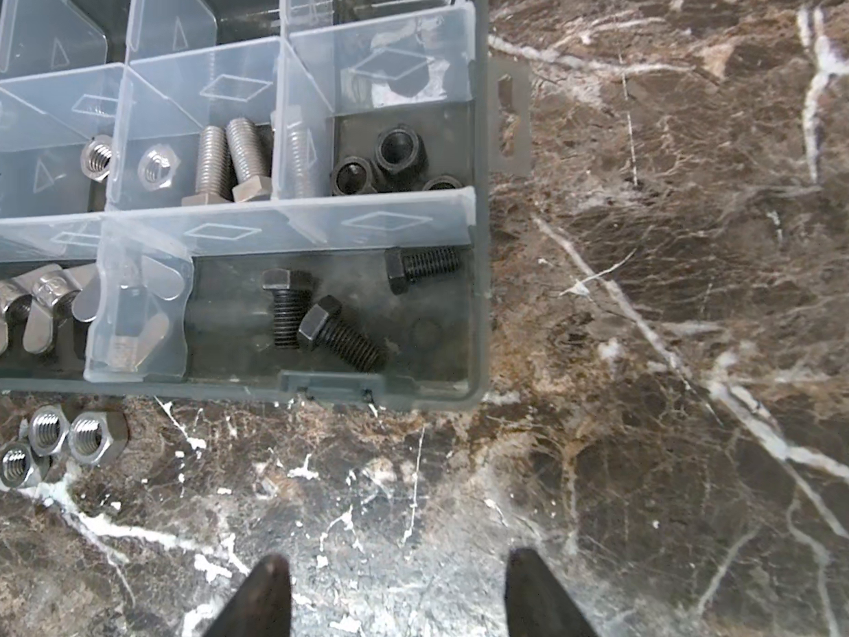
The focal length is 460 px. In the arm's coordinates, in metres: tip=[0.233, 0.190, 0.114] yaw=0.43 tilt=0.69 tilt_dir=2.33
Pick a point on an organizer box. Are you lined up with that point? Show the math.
Organizer box: at (169, 388)
Spot straight below the gripper: (460, 487)
Offset right in the image ≈ -0.103 m
Offset up in the image ≈ 0.039 m
Image right, in the arm's axes = (cos(yaw), sin(yaw)) = (cos(0.43), sin(0.43)) = (0.909, 0.417)
Image up, in the arm's axes = (-sin(yaw), cos(yaw)) = (-0.417, 0.909)
Move = offset right · image right + offset up · image up = -0.103 · (0.909, 0.417) + 0.039 · (-0.417, 0.909) = (-0.110, -0.007) m
Goal = tip + move = (0.233, 0.190) + (-0.110, -0.007) = (0.123, 0.183) m
Length of the move = √((-0.110)² + (-0.007)²) = 0.110 m
Lined up (within 0.02 m)? 0.110 ≥ 0.02, so no
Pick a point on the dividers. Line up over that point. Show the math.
Dividers: at (233, 88)
Spot straight below the gripper: (460, 487)
Offset right in the image ≈ -0.090 m
Offset up in the image ≈ 0.162 m
Image right, in the arm's axes = (cos(yaw), sin(yaw)) = (cos(0.43), sin(0.43)) = (0.909, 0.417)
Image up, in the arm's axes = (-sin(yaw), cos(yaw)) = (-0.417, 0.909)
Move = offset right · image right + offset up · image up = -0.090 · (0.909, 0.417) + 0.162 · (-0.417, 0.909) = (-0.149, 0.110) m
Goal = tip + move = (0.233, 0.190) + (-0.149, 0.110) = (0.084, 0.300) m
Length of the move = √((-0.149)² + 0.110²) = 0.185 m
Lined up already (within 0.02 m)? 0.185 ≥ 0.02, so no
